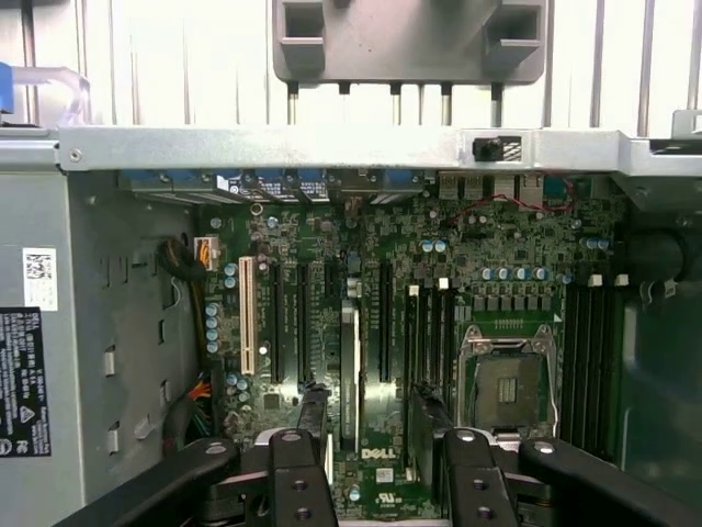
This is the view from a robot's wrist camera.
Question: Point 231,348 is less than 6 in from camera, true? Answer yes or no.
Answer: No.

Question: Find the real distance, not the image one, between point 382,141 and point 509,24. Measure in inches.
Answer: 8.1 in.

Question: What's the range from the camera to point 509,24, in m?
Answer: 0.302 m.

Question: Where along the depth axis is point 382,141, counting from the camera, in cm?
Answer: 17.0 cm.

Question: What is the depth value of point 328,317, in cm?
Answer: 32.7 cm.

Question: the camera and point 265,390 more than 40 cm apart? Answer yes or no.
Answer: No.

